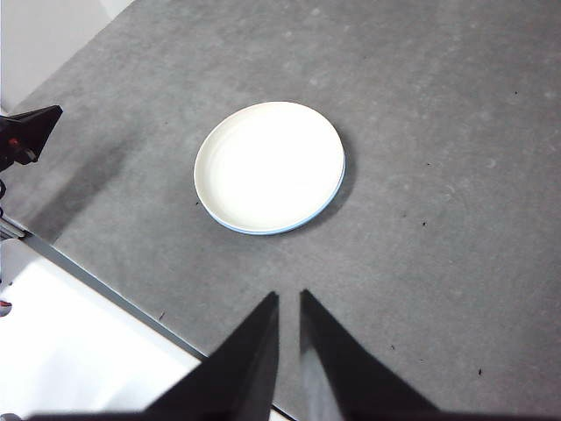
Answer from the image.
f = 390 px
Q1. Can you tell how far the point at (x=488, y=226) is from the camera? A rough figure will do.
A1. Around 45 cm.

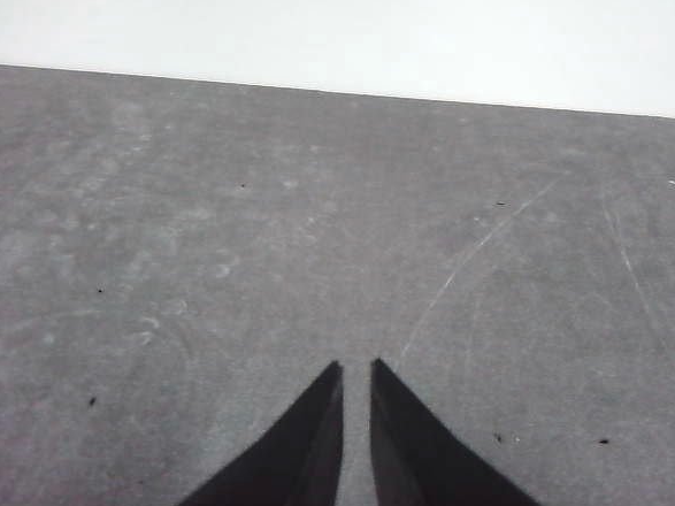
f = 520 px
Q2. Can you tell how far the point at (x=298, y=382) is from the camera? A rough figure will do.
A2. Around 27 cm.

